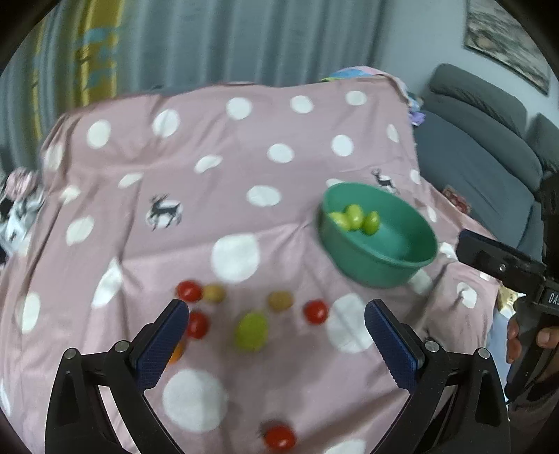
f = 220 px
Would taping a card over the right half of the image leave the green bowl seen at column 385, row 259 mostly uncovered?
A. yes
B. no
-> B. no
To stretch a string straight from the camera to one object, which needs the shorter string, the green fruit seen at column 354, row 212 or the red tomato seen at column 315, row 311?
A. the green fruit
B. the red tomato
-> B. the red tomato
